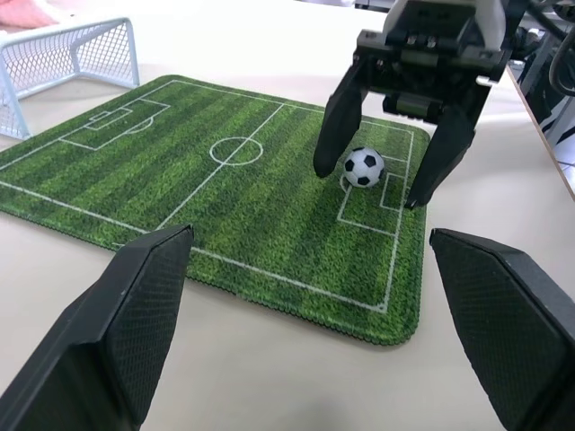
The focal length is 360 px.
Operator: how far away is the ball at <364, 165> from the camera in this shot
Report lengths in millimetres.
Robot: 198
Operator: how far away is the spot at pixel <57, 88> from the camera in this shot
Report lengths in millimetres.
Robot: 290
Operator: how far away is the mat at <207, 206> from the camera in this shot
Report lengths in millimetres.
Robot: 184
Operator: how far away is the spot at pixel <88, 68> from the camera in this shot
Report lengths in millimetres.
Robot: 310
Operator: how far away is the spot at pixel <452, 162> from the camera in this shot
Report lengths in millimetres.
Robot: 160
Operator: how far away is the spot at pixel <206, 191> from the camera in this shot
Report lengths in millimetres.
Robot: 193
